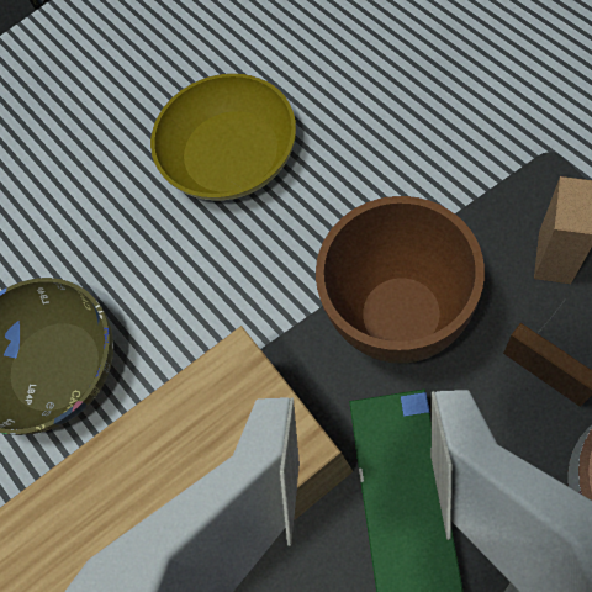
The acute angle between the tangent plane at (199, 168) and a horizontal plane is 0 deg.
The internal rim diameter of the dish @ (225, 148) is 0.09 metres.
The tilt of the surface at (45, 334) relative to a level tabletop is 1 deg.
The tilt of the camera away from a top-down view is 24 deg.
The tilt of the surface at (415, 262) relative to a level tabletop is 66 deg.
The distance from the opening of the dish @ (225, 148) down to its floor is 0.02 metres.
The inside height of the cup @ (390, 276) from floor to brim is 0.07 metres.
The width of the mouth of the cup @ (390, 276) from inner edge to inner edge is 0.08 metres.
